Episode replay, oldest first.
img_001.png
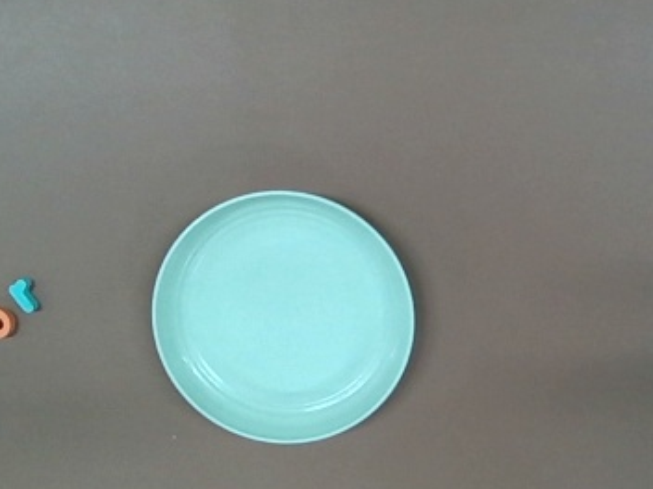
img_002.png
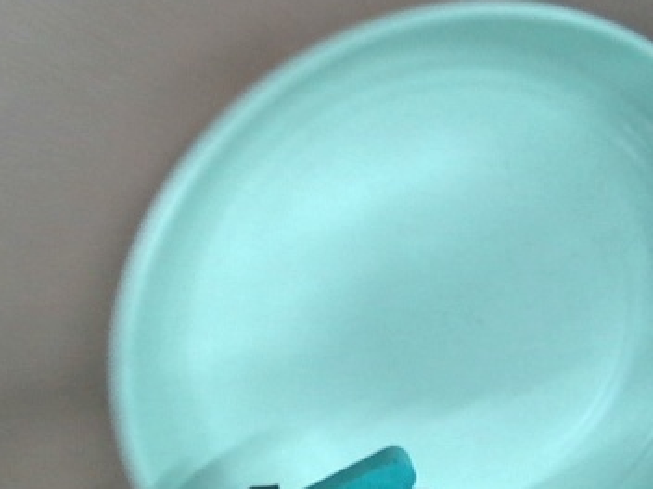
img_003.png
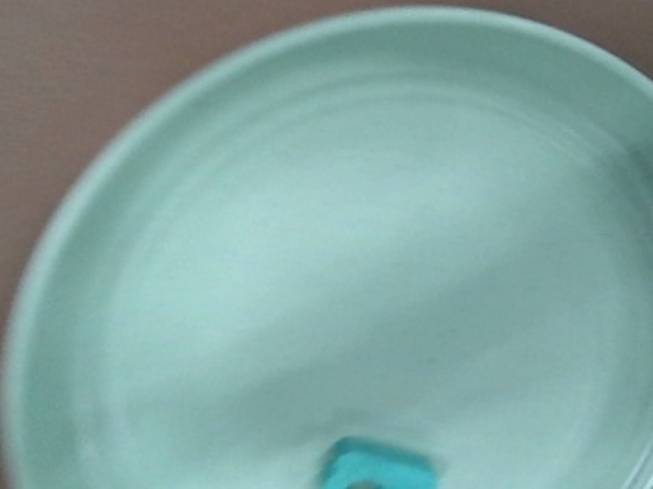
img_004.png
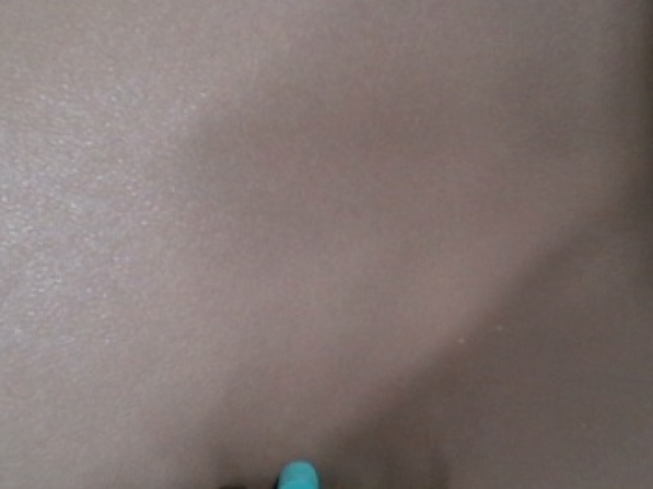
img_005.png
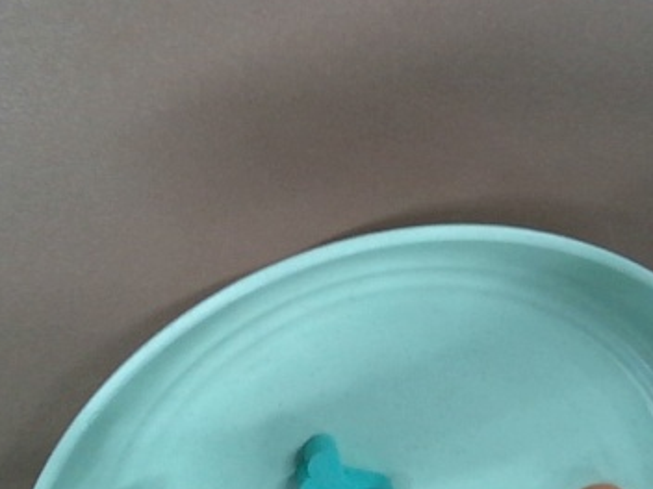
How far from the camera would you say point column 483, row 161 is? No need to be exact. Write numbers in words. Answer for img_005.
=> eighteen centimetres
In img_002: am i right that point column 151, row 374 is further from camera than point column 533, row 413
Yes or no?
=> no
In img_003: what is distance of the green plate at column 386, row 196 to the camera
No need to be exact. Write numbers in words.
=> nineteen centimetres
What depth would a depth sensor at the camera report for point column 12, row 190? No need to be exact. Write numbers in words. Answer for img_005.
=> seventeen centimetres
